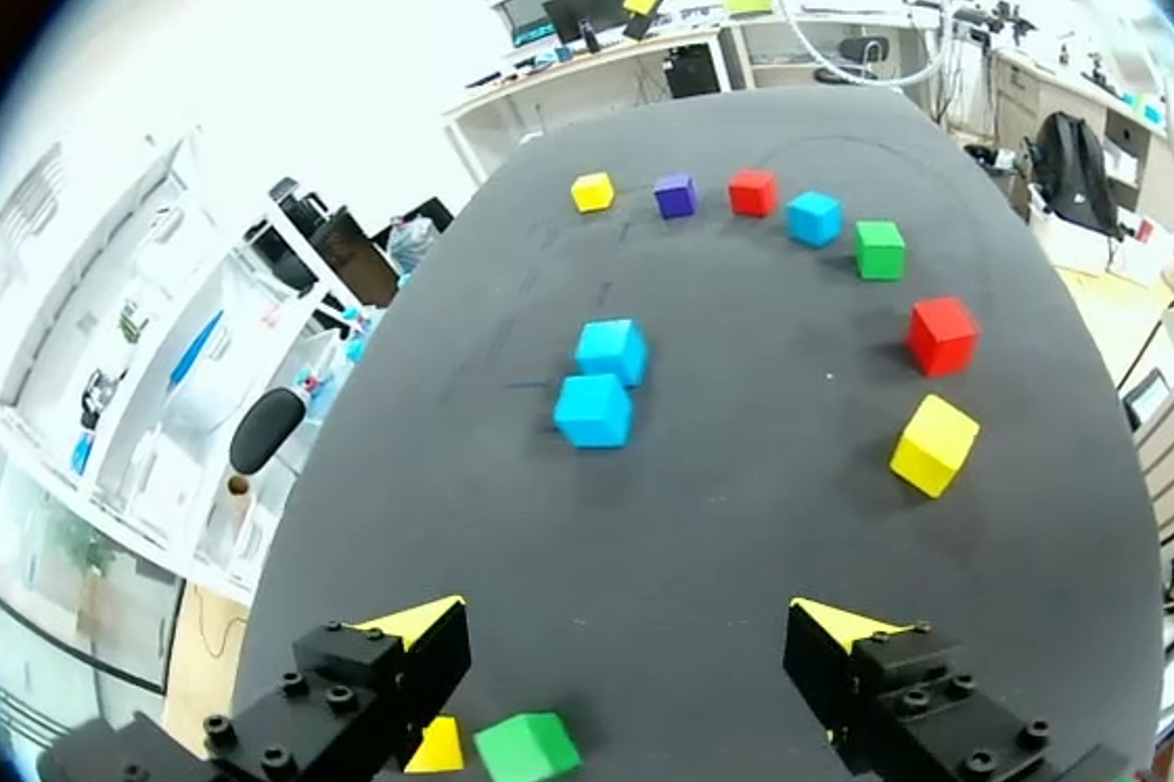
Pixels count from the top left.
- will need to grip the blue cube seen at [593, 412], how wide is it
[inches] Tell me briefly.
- Just about 1.6 in.
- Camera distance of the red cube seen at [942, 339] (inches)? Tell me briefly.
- Depth: 7.1 in.
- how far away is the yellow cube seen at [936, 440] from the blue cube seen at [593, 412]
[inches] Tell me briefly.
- Looks like 6.6 in.
